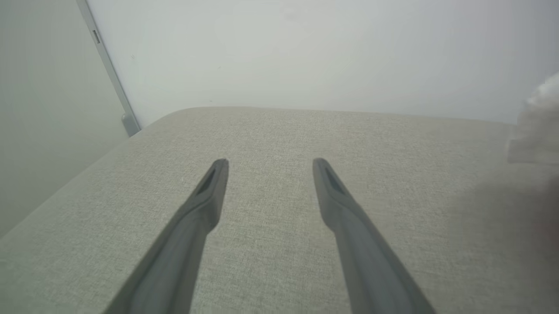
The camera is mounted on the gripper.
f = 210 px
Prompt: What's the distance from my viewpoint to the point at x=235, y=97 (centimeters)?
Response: 68

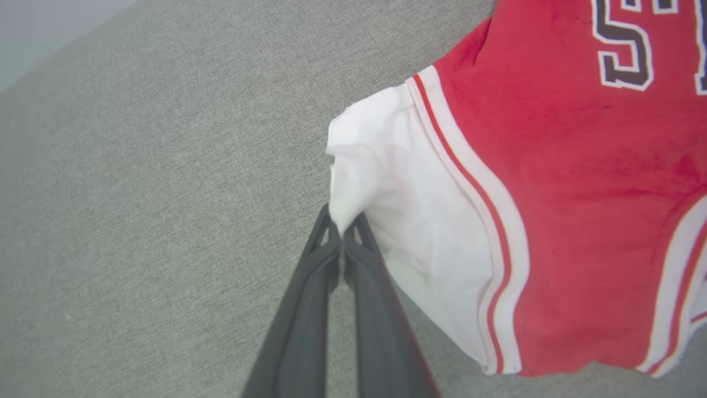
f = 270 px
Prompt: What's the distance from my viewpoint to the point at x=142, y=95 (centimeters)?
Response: 20

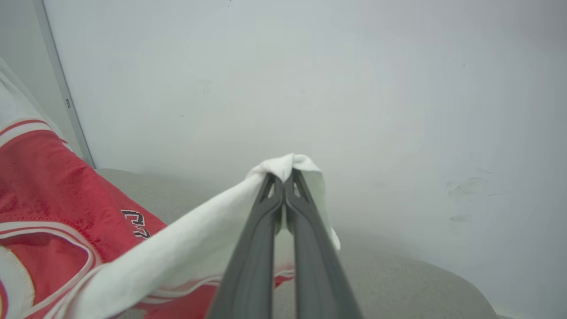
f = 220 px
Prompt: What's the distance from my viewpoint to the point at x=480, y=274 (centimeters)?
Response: 58

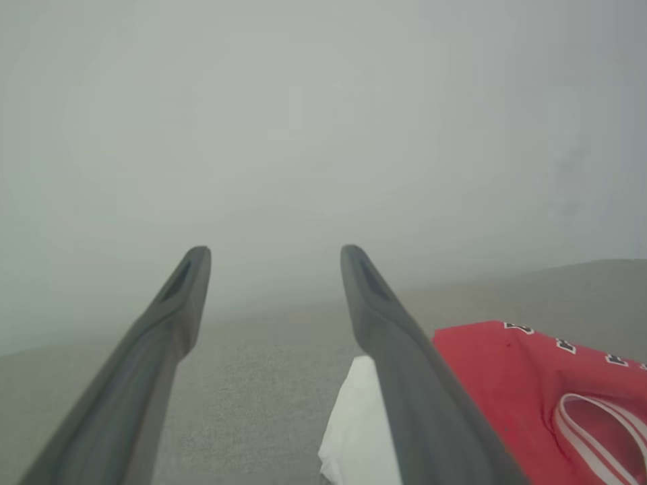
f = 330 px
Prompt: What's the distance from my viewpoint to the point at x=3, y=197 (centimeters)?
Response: 45

